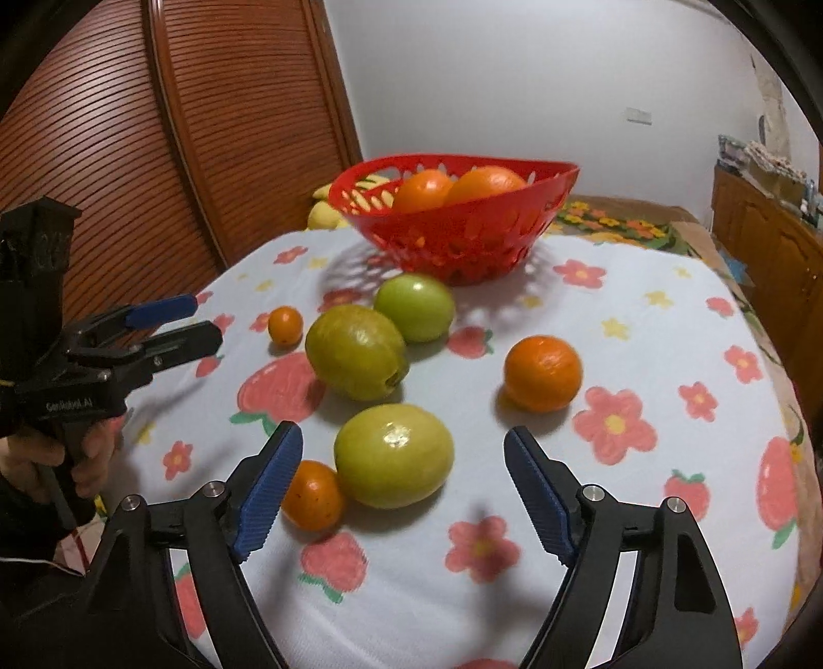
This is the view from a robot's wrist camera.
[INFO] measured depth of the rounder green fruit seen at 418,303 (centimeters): 20.3
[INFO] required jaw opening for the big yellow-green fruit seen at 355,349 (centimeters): 6.1
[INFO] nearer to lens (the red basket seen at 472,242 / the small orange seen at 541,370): small orange
